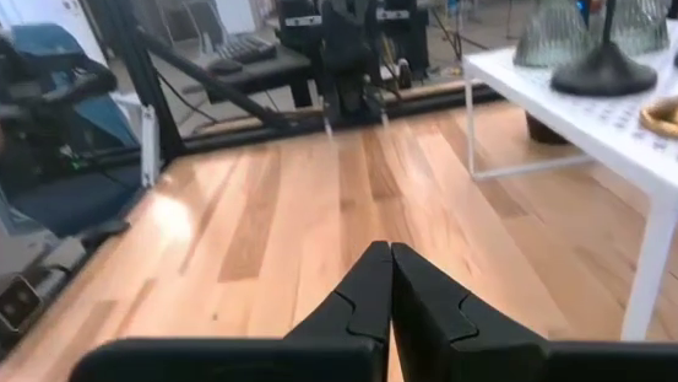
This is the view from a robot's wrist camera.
The spot at (x=521, y=296) — depth?
About 13.0 inches
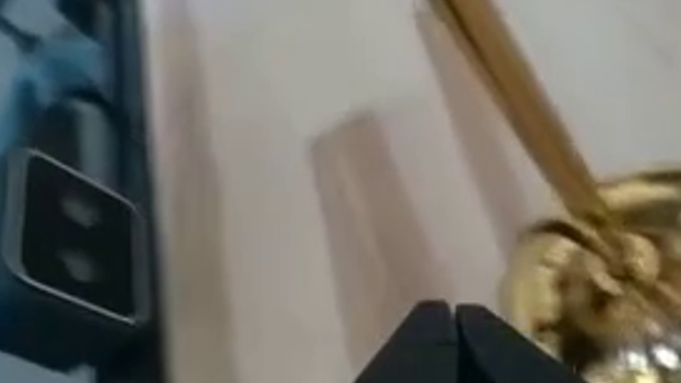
The spot at (x=199, y=204) — depth?
About 10.1 inches
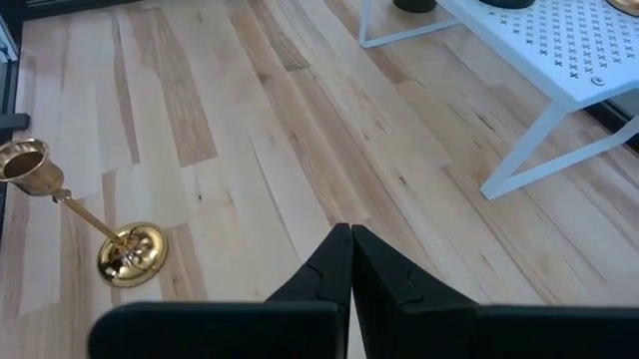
The spot at (x=179, y=263) — depth?
About 12.7 inches
